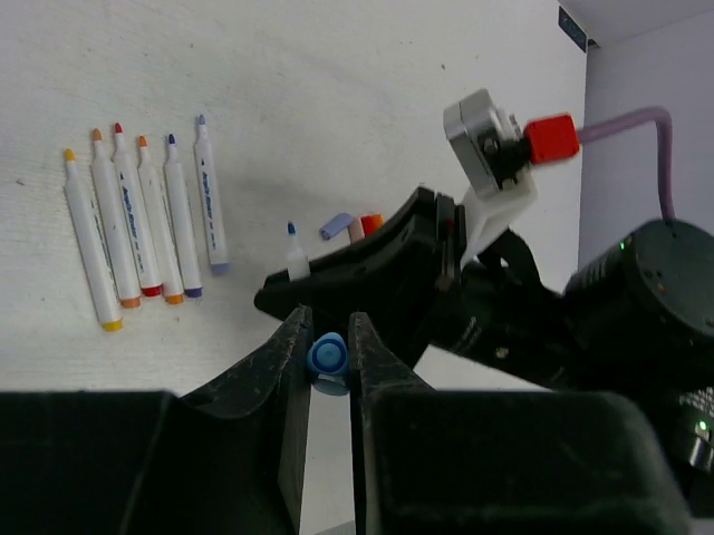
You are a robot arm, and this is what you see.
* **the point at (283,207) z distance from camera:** 36.0 centimeters
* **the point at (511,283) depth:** 23.9 centimeters
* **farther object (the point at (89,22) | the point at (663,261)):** the point at (89,22)
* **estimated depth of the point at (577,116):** 73.0 centimeters
